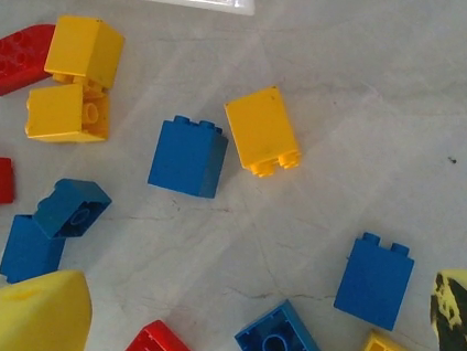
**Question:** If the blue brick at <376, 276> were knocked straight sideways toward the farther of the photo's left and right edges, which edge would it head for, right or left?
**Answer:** Left.

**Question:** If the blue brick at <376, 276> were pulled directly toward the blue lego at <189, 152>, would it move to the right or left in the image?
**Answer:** Left.

